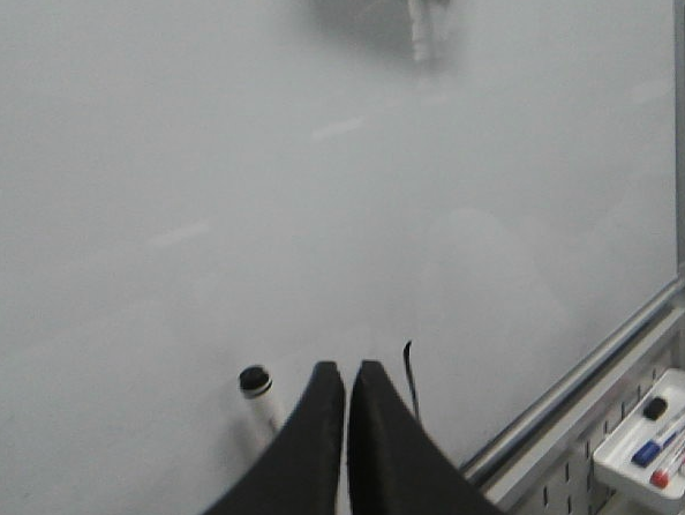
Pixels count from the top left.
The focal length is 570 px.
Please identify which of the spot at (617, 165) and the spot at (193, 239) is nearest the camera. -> the spot at (193, 239)
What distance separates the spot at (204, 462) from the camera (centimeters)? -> 27.5 cm
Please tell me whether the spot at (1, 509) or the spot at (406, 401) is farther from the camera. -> the spot at (406, 401)
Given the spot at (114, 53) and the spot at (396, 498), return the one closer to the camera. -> the spot at (396, 498)
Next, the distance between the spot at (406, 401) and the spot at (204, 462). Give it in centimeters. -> 13.5 cm
